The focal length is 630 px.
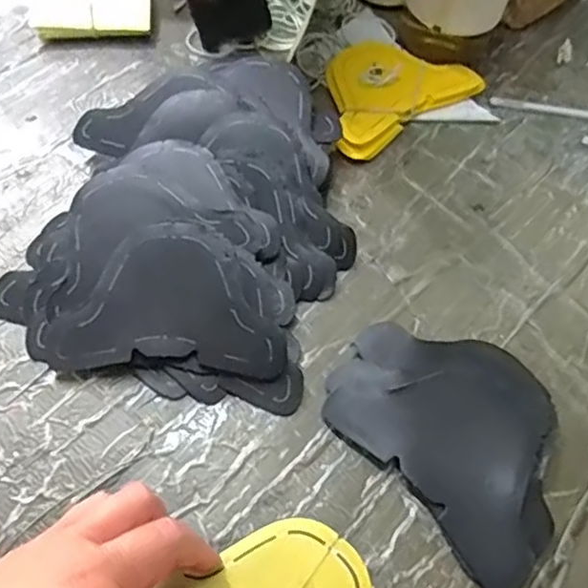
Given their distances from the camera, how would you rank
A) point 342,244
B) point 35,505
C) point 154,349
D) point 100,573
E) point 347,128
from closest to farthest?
1. point 100,573
2. point 35,505
3. point 154,349
4. point 342,244
5. point 347,128

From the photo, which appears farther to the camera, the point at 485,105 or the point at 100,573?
the point at 485,105

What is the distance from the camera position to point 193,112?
43.2cm

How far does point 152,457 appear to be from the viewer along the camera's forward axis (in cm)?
34.8

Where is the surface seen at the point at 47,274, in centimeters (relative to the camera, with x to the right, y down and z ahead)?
(-15.1, -1.2, 38.5)

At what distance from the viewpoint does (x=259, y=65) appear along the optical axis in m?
0.471

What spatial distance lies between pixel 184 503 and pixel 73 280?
14.9 cm

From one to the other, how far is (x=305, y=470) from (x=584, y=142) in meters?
0.343

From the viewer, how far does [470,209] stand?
45.7cm

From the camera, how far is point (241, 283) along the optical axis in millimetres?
377

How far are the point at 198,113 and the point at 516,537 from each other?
326 mm

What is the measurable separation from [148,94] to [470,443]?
12.41 inches

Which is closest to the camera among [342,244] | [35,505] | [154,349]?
[35,505]

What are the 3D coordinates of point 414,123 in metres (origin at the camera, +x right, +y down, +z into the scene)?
(0.094, -0.133, 0.493)

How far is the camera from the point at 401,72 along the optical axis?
501mm

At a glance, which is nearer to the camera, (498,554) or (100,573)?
(100,573)

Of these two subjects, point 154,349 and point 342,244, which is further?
point 342,244

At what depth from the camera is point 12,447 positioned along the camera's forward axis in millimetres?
344

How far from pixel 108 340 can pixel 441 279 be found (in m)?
0.219

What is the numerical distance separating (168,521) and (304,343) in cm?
14.6

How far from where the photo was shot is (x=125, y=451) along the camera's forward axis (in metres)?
0.349

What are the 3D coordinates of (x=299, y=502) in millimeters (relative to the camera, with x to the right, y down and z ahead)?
(3, 114, 344)

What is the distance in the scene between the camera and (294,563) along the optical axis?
1.059ft
